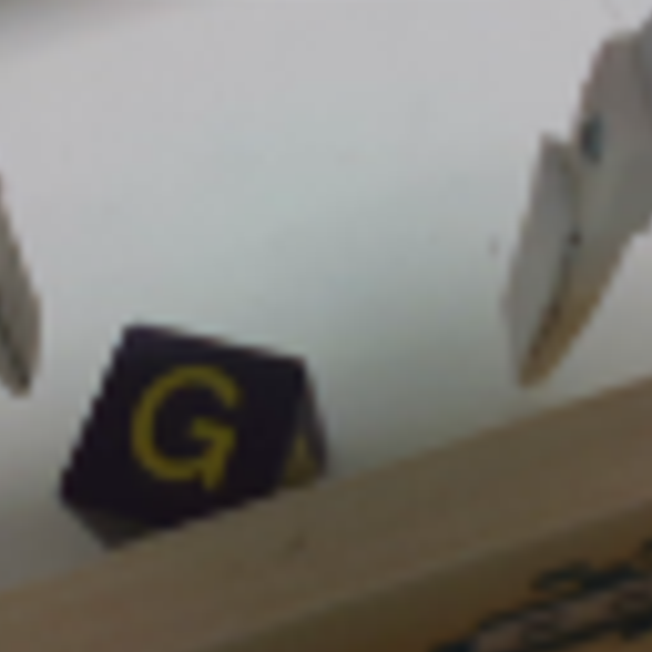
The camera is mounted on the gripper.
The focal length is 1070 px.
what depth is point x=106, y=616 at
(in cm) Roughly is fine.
14 centimeters
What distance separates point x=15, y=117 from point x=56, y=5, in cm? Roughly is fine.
4 centimeters
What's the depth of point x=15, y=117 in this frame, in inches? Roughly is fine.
10 inches
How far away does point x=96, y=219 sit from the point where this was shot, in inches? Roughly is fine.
10 inches
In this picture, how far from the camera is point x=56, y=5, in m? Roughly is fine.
0.28 meters
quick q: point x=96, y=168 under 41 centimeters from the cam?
Yes
